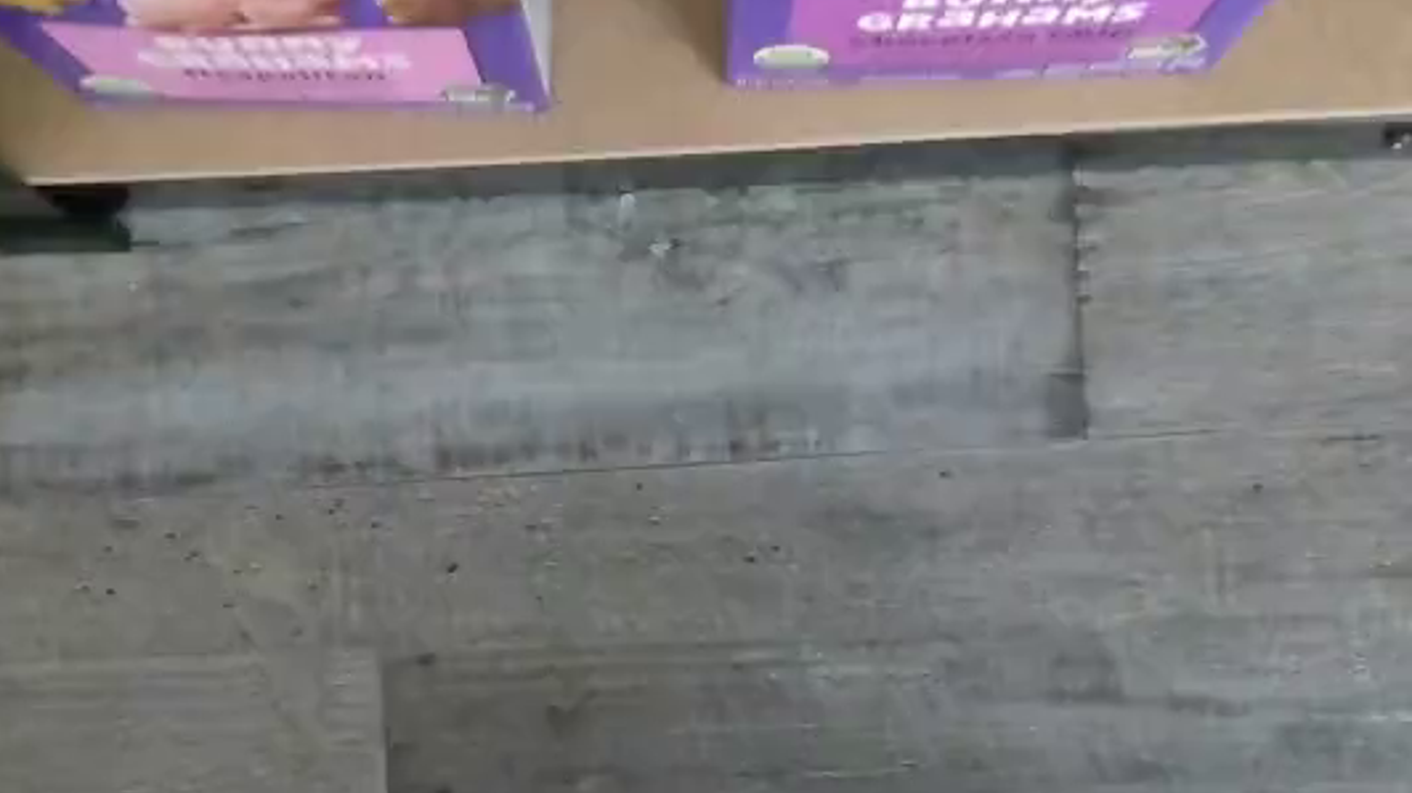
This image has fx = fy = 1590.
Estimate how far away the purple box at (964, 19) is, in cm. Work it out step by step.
Real size ≈ 13.5 cm
Edge pixels: (731, 19), (1251, 19)
Size in pixels = 1251 - 731 = 520 px
Distance = focal length · real size / size in pixels = 1590 · 13.5 / 520 = 41.3 cm
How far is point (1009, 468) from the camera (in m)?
0.533
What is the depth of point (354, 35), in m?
0.398
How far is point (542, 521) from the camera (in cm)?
54.4
